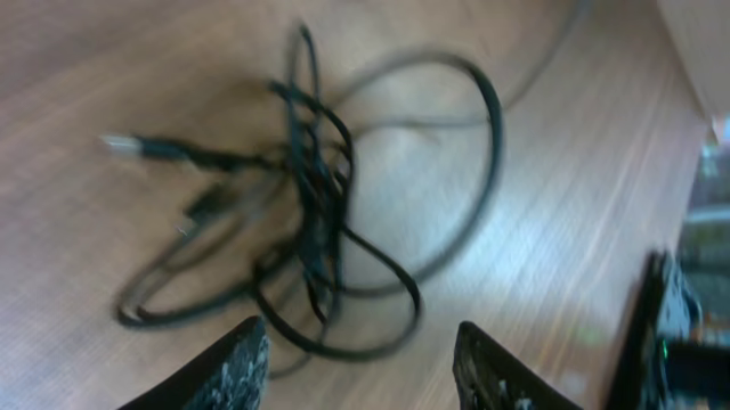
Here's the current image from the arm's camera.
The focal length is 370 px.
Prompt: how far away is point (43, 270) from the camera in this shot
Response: about 16.1 cm

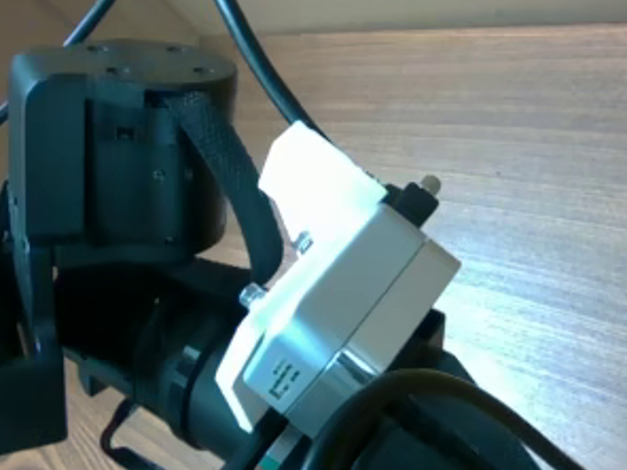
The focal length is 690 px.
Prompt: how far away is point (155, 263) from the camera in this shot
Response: about 22.1 cm

